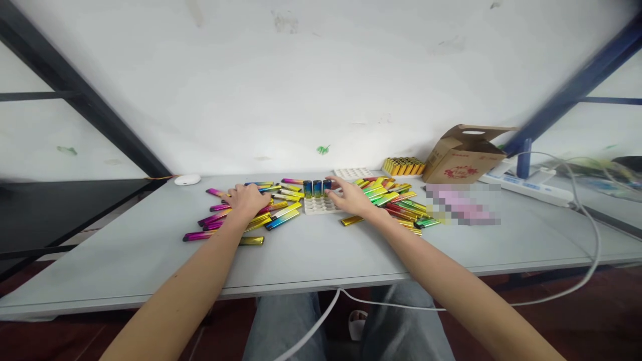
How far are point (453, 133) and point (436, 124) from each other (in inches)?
2.80

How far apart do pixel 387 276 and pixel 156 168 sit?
717 mm

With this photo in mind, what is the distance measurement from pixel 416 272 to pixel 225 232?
314mm

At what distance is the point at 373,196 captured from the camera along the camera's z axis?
42.2 cm

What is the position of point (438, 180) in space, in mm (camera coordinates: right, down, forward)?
(351, -2, 490)

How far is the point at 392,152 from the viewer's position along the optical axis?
1.784ft

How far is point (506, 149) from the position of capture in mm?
553

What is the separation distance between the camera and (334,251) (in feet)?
0.970

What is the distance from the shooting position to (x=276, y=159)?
1.712ft

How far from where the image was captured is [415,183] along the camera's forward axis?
0.498 m

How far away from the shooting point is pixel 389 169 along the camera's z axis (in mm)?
528

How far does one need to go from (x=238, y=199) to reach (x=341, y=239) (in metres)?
0.247

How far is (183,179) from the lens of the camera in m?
0.470

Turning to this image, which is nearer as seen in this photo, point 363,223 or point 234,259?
point 234,259

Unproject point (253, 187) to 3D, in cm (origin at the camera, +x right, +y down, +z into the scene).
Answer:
(-16.7, 2.1, 37.8)

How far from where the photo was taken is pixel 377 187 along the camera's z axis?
1.461ft

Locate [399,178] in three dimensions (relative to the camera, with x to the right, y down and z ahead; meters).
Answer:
(0.242, -0.010, 0.514)

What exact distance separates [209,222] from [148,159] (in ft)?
1.249

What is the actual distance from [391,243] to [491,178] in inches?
18.95
